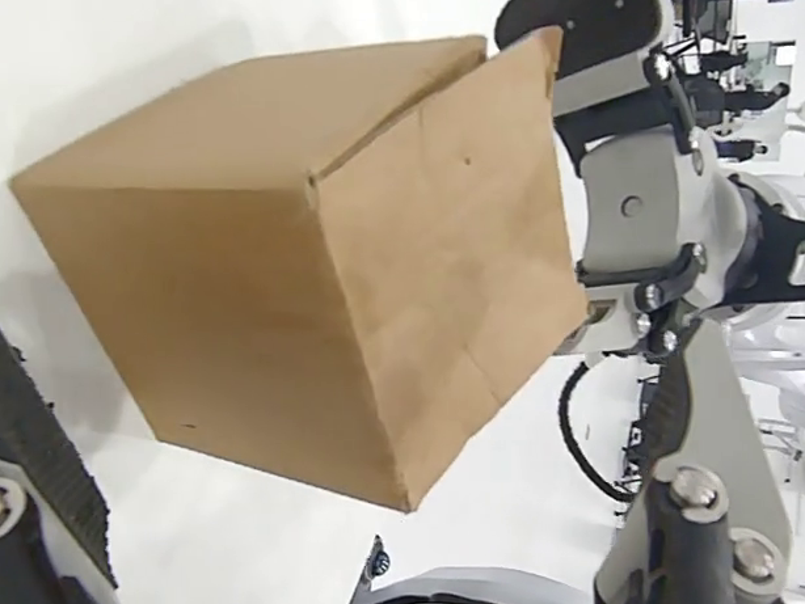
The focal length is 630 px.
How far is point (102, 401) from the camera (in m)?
0.156
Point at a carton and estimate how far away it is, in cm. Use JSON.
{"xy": [299, 269], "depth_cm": 10.5}
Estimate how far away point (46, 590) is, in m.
0.068
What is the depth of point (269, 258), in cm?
10.7
